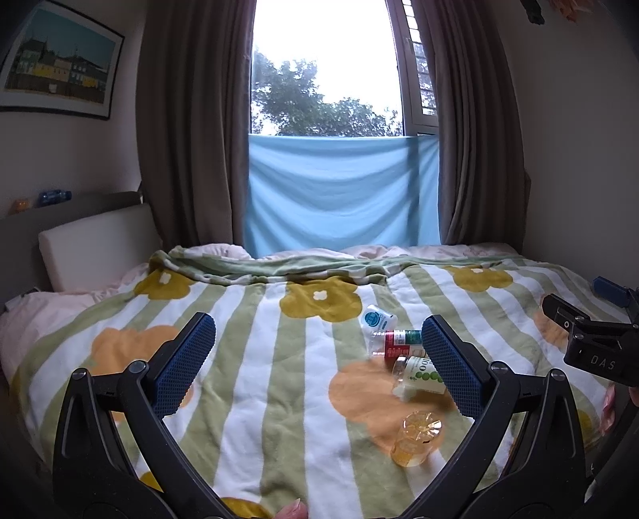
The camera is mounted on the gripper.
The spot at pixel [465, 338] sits 49.4 centimeters from the camera.
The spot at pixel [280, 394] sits 39.4 centimeters from the camera.
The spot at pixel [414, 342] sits 45.0 centimeters from the camera.
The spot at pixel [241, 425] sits 31.3 centimeters from the camera.
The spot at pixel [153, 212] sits 100.5 centimeters from the camera.
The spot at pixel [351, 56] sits 107.3 centimeters from the camera.
